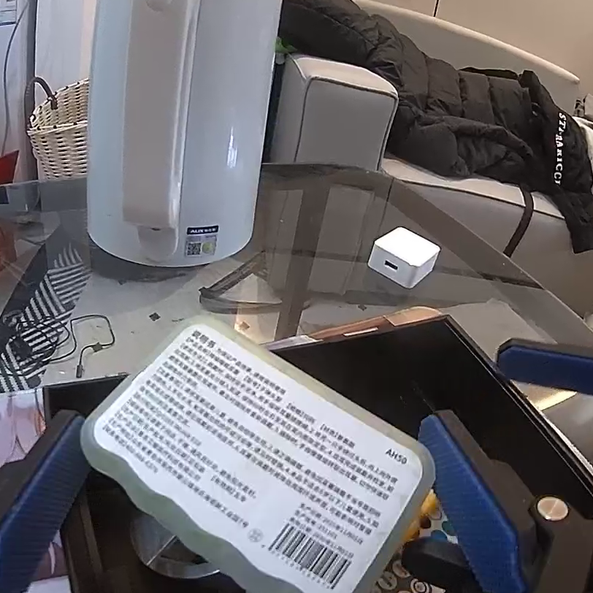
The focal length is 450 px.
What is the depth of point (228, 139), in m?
0.30
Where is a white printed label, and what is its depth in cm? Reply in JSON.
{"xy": [274, 469], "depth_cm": 9.6}
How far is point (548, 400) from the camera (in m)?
0.27
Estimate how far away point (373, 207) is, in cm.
48.7
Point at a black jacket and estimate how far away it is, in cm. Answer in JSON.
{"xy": [493, 123], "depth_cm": 98.8}
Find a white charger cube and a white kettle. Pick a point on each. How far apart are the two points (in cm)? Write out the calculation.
White charger cube: at (399, 255), depth ≈ 35.4 cm
White kettle: at (185, 31), depth ≈ 19.4 cm
Difference across the image ≈ 18.2 cm
Depth difference = 35.4 - 19.4 = 16.0 cm
Straight-line distance = √(difference across the image² + depth difference²) = √(18.2² + 16.0²) = 24.2 cm
